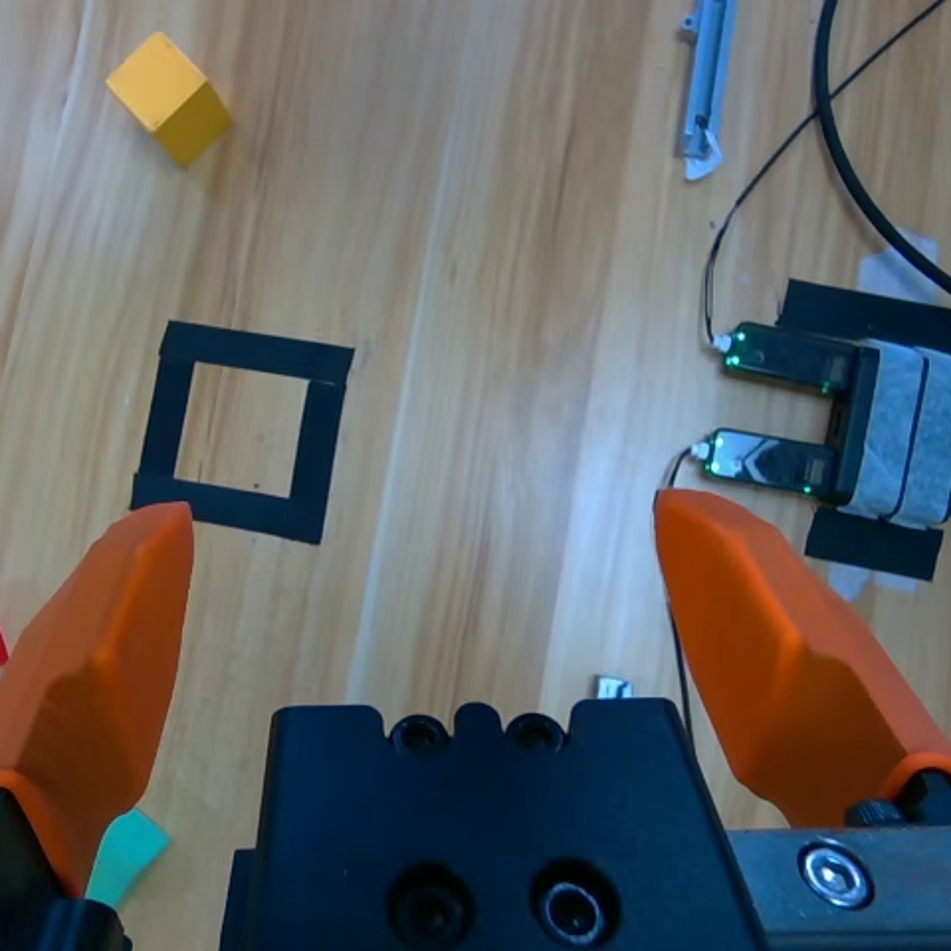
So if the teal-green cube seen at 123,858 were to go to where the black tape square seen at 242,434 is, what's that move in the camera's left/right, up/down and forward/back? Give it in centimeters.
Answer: 5.0 cm right, 20.2 cm up, 3.9 cm forward
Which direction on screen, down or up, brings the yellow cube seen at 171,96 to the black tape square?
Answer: down
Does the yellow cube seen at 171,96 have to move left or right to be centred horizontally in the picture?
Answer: right
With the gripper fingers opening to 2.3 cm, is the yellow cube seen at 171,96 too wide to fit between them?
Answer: yes
